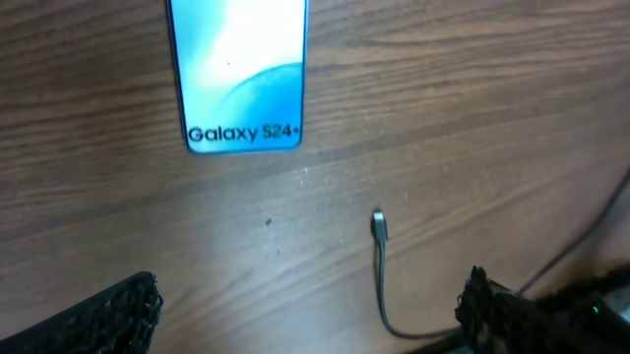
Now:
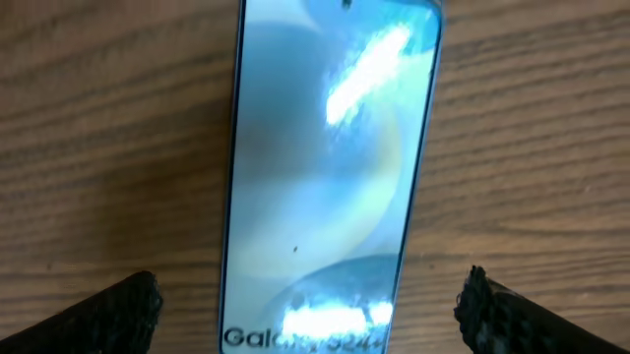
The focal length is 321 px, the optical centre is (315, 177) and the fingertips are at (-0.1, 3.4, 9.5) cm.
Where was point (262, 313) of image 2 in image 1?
[213, 113]
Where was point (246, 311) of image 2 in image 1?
[201, 113]
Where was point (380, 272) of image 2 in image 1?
[292, 74]
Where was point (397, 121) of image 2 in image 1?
out of view
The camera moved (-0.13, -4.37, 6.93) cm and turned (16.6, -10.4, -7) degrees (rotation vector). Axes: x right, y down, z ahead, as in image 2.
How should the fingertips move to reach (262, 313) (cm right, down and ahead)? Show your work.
Match in image 1: (213, 113)
Lens distortion: small
Without the rotation = (213, 113) rotated by (-16.6, 10.4, 7) degrees = (278, 200)
Shift in y = 200 - 313 = -113 px
Pixels from centre = 200 - 177 = 23 px
Depth = (focal length * move down - pixels from centre * move ahead) / shift = (321 * (-4.37) - 23 * 6.93) / (-113) = (-1402.77 - 159.39) / (-113) = -1562.16 / (-113) = 13.8 cm
Right of the camera = (x - centre x) * depth / focal length = (262 - 315) * 13.8 / 321 = -2.3 cm
Down from the camera = (y - centre y) * depth / focal length = (313 - 177) * 13.8 / 321 = 5.8 cm
Offset = (right, down, depth) - fingertips = (-2.3, 5.8, 13.8) - (-0.1, 3.4, 9.5) = (-2.2, 2.4, 4.3) cm
If I closed now, would that point be between the fingertips? no
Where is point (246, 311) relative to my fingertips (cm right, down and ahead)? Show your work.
Match in image 1: (201, 113)
Lens distortion: small
Without the rotation = (201, 113) rotated by (-16.6, 10.4, 7) degrees = (268, 199)
Shift in y = 199 - 311 = -112 px
Pixels from centre = 199 - 177 = 22 px
Depth = (focal length * move down - pixels from centre * move ahead) / shift = (321 * (-4.37) - 22 * 6.93) / (-112) = (-1402.77 - 152.46) / (-112) = -1555.23 / (-112) = 13.9 cm
Right of the camera = (x - centre x) * depth / focal length = (246 - 315) * 13.9 / 321 = -3.0 cm
Down from the camera = (y - centre y) * depth / focal length = (311 - 177) * 13.9 / 321 = 5.8 cm
Offset = (right, down, depth) - fingertips = (-3.0, 5.8, 13.9) - (-0.1, 3.4, 9.5) = (-2.9, 2.4, 4.4) cm
If I closed now, would that point be between the fingertips? no
